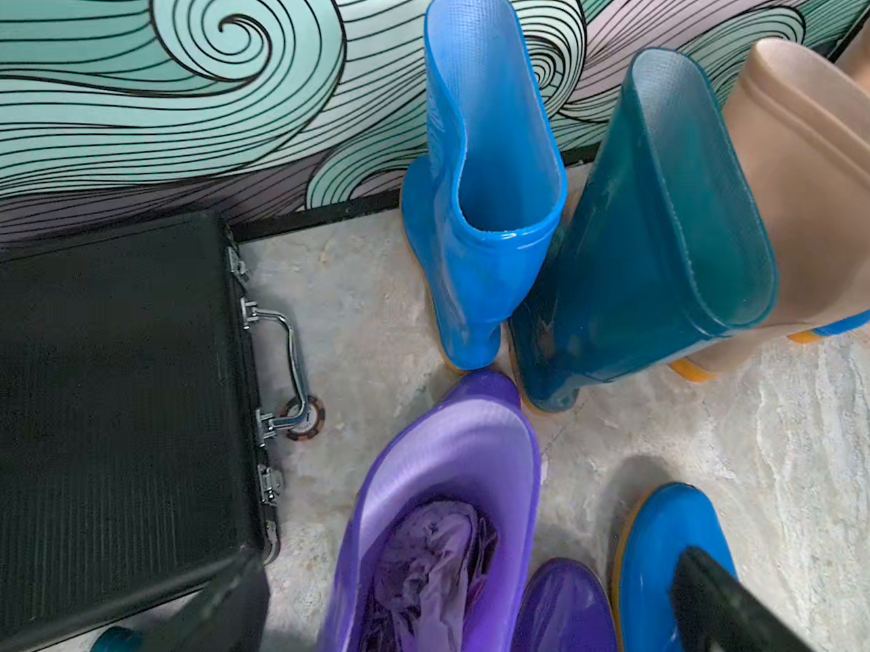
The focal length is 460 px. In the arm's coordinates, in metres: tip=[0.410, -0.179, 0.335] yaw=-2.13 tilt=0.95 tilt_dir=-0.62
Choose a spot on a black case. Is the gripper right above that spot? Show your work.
Black case: at (106, 494)
Spot straight below the gripper: (439, 560)
Error right in the image: about -0.241 m
Error up in the image: about 0.039 m
Image right, in the arm's axes = (cos(yaw), sin(yaw)) = (cos(-2.13), sin(-2.13)) = (-0.531, -0.848)
Image up, in the arm's axes = (-sin(yaw), cos(yaw)) = (0.848, -0.531)
Move = error right * image right + error up * image up = -0.241 * (-0.531, -0.848) + 0.039 * (0.848, -0.531) = (0.161, 0.184) m
New position = tip + move = (0.410, -0.179) + (0.161, 0.184) = (0.571, 0.005) m
Length of the move = sqrt(0.161^2 + 0.184^2) = 0.244 m
Lined up (within 0.02 m)? 0.244 >= 0.02, so no
